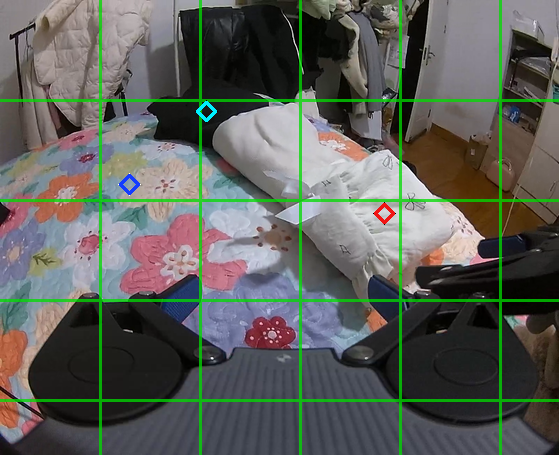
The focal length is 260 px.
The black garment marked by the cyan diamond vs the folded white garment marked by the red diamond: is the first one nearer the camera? nope
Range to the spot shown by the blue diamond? approx. 0.412 meters
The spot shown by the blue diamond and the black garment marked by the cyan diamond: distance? approx. 0.236 meters
